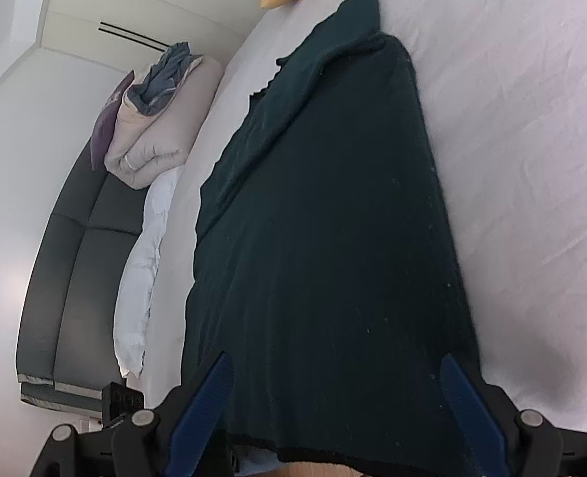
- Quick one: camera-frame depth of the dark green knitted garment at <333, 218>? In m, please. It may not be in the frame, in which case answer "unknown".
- 0.210 m
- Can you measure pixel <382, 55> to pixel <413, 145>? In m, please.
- 0.109 m
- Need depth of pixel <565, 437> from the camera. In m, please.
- 0.047 m
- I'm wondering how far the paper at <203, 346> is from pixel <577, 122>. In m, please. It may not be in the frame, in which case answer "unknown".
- unknown
